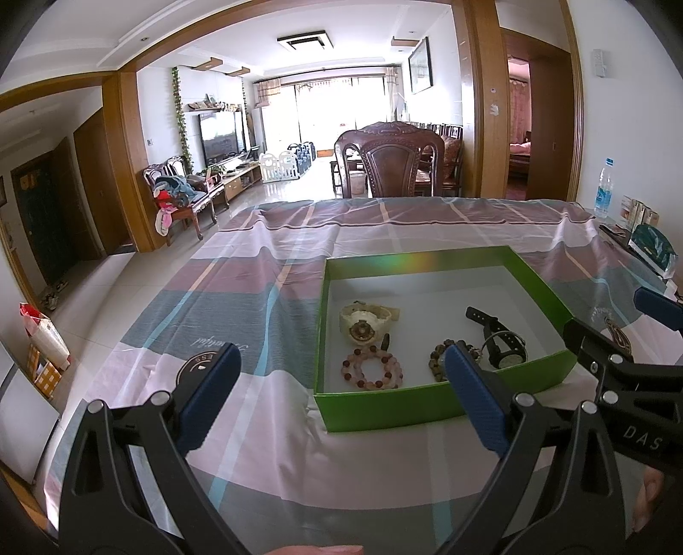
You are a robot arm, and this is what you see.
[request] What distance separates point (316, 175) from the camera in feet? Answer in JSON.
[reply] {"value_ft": 15.2}
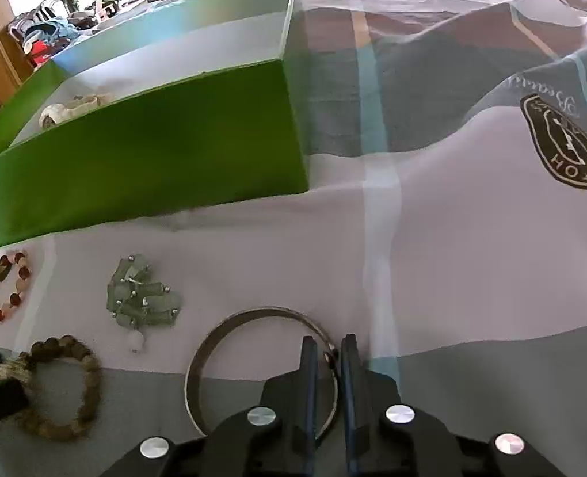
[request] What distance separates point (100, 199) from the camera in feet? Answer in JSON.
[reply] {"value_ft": 0.6}
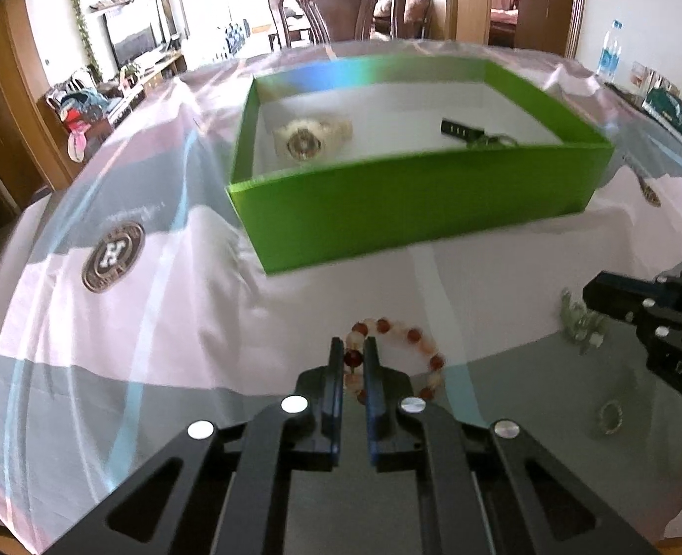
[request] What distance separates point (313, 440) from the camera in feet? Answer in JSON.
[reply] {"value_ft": 0.2}
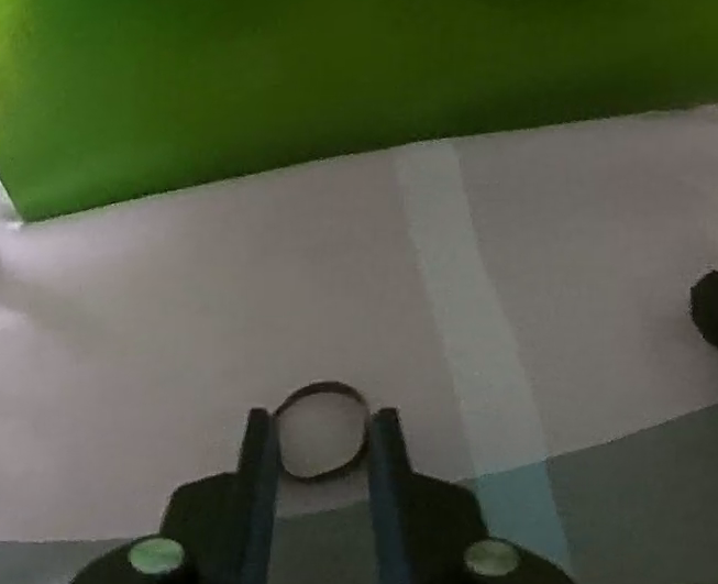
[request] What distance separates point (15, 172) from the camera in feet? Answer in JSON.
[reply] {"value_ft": 0.5}
